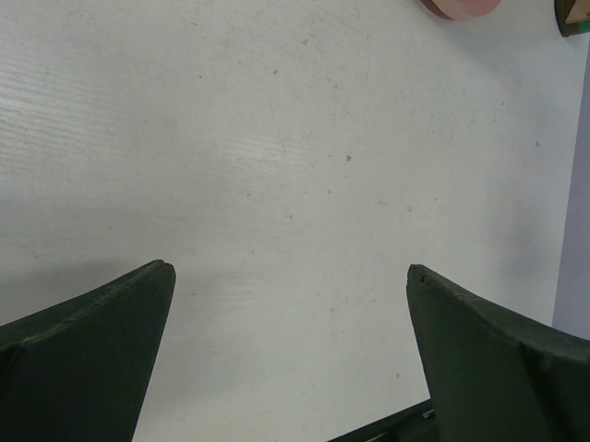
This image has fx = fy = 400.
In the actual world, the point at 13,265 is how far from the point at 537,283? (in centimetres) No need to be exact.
67 cm.
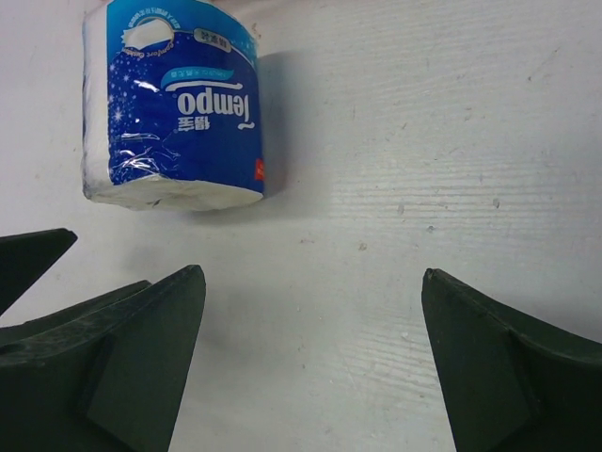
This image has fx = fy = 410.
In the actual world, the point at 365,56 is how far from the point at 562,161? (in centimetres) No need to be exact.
13 cm.
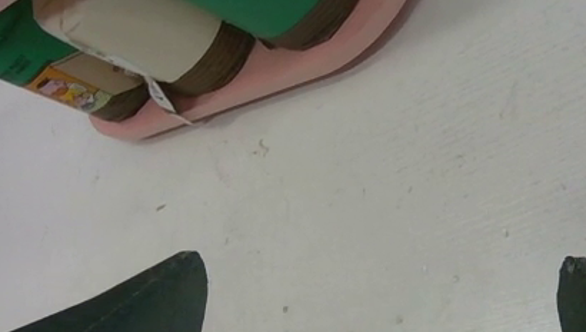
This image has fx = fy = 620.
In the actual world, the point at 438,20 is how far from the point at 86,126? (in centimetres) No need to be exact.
43 cm.
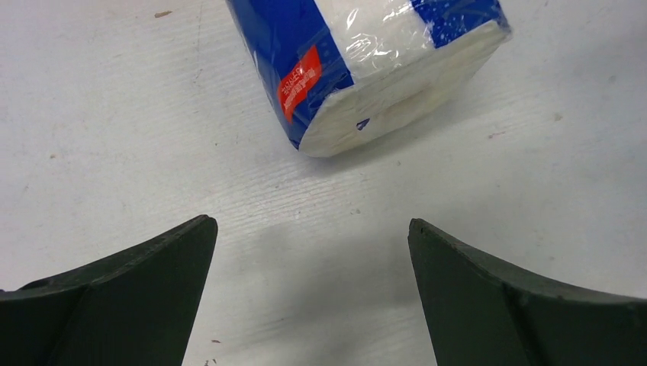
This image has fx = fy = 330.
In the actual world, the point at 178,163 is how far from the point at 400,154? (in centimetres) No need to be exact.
15 cm.
